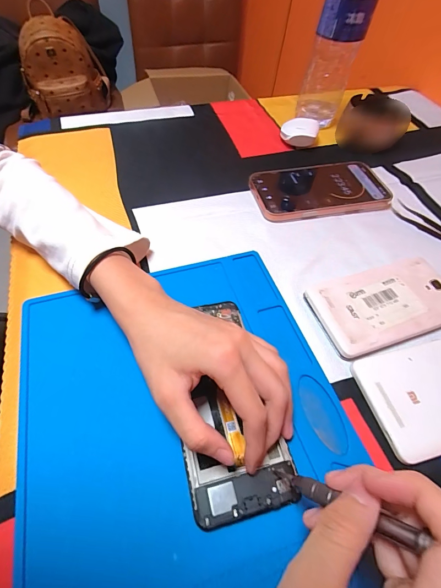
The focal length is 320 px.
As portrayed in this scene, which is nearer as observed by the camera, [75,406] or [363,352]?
[75,406]

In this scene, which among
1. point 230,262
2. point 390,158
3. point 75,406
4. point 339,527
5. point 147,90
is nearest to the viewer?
point 339,527

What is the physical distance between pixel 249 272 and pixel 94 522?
0.23 meters

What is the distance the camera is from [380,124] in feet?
1.51

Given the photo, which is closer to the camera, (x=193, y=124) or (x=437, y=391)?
(x=437, y=391)

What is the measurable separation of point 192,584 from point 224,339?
13.7cm

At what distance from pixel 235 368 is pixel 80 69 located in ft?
3.54

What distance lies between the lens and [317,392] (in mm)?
264

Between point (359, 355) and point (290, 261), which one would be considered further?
point (290, 261)

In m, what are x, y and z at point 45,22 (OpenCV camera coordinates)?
(-0.477, -0.742, 0.776)

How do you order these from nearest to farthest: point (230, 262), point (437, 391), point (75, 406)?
1. point (75, 406)
2. point (437, 391)
3. point (230, 262)

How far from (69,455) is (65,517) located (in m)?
0.03

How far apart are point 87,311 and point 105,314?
0.64 inches

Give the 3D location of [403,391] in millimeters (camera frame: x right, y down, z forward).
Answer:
(141, 74, 264)

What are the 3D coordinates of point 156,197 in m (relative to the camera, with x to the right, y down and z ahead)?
(-0.078, -0.118, 0.371)

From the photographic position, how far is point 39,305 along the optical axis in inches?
10.91

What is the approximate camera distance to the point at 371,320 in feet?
0.96

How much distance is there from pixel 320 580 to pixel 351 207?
34.7cm

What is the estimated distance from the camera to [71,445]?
0.23m

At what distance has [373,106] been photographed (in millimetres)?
452

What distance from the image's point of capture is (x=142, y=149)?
436mm

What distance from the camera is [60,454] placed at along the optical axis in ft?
0.73

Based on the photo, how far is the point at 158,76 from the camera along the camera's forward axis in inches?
38.83
